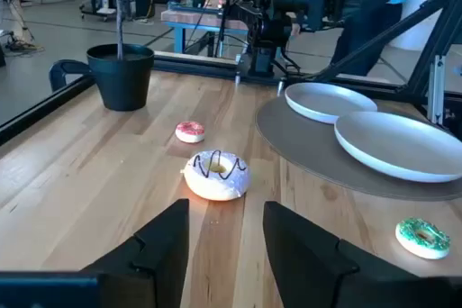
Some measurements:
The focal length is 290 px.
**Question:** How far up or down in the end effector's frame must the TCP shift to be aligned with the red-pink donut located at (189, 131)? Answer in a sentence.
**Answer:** It's 6.0 cm down in the gripper's frame.

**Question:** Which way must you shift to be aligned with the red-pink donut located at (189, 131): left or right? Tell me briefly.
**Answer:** From what I can see, left.

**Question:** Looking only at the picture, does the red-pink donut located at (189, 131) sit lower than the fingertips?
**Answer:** No.

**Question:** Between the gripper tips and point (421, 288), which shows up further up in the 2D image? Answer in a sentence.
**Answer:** The gripper tips are further up in the 2D image.

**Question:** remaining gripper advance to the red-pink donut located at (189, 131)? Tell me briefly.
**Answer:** 38.3 cm from the fingertips.

